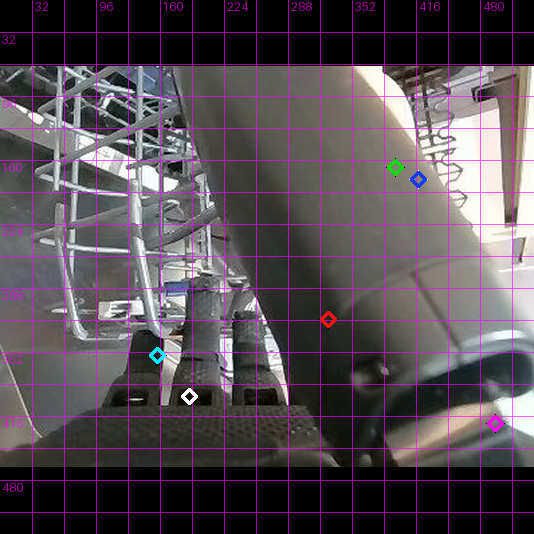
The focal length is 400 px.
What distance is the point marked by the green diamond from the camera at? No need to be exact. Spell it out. three inches
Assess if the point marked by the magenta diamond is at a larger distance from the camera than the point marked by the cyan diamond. no
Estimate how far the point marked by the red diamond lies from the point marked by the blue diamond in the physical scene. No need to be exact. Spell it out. one inch
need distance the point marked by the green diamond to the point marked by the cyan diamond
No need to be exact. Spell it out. five inches
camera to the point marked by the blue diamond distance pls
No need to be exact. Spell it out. three inches
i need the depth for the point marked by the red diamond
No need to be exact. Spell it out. two inches
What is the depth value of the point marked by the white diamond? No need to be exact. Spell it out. five inches
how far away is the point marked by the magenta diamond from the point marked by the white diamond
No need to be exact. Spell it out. three inches
